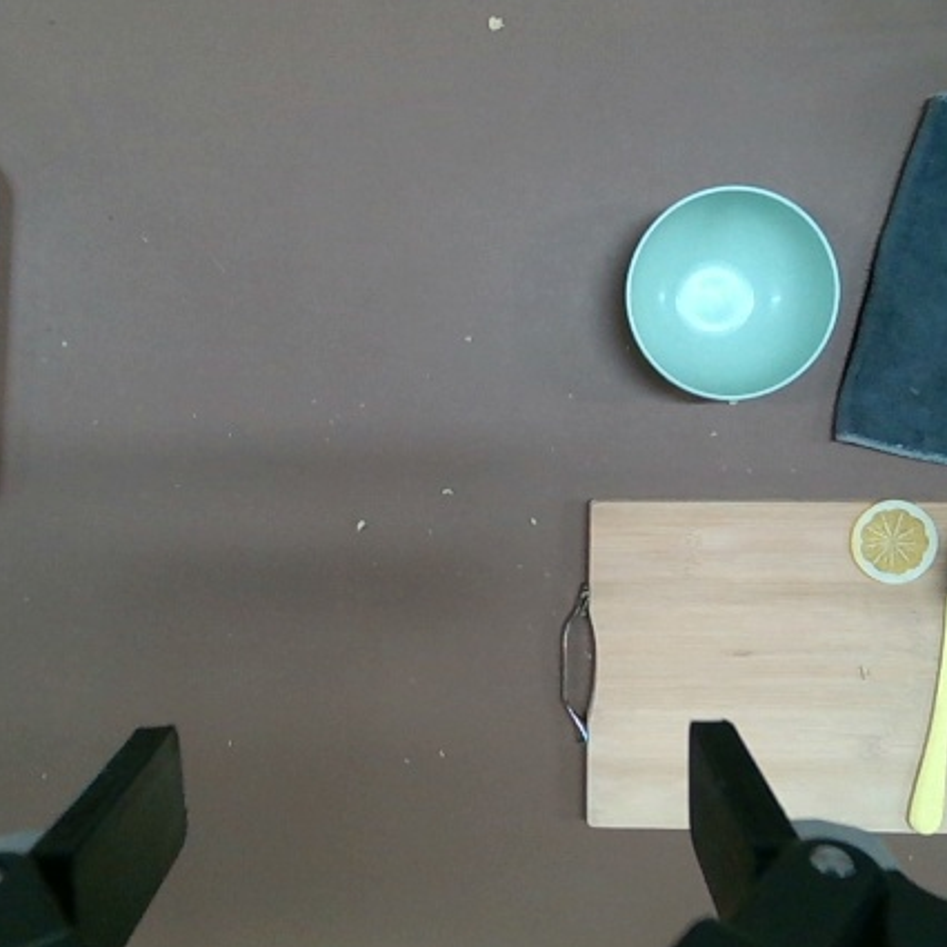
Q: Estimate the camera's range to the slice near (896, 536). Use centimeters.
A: Roughly 58 centimeters from the viewpoint.
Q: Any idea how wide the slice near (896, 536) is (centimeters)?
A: Best guess: 6 centimeters.
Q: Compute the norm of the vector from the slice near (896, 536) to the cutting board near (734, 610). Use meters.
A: Best guess: 0.12 meters.
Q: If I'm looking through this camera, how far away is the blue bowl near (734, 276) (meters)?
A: The depth is 0.57 meters.
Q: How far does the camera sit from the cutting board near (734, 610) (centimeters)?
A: Somewhere near 59 centimeters.
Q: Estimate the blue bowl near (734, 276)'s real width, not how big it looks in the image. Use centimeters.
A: 13 centimeters or so.
